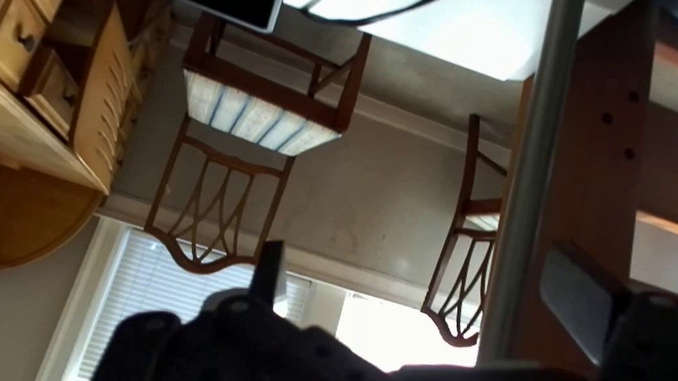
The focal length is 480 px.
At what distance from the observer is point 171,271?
169.2cm

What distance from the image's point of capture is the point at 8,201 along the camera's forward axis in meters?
1.553

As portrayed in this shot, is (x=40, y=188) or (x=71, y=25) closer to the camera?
(x=71, y=25)

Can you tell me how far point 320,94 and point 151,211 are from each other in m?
0.702

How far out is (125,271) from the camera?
166.4 cm

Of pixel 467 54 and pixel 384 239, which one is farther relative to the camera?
pixel 384 239

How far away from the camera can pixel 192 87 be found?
1.328 m

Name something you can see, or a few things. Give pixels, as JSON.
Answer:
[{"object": "pole", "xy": [539, 142]}]

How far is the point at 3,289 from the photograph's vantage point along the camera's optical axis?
156.2 cm

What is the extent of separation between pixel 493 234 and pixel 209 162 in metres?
1.039

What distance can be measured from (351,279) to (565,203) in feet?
4.534

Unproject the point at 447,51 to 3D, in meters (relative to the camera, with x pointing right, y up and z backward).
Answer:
(0.107, 0.138, -0.481)

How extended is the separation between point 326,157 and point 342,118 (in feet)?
1.616

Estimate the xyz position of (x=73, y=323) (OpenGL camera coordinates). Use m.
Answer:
(-0.890, -0.447, -1.594)

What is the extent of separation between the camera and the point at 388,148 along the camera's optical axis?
6.294 feet

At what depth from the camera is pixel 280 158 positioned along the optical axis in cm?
172.2

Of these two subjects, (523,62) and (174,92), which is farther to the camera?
(174,92)

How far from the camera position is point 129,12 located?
1.427m
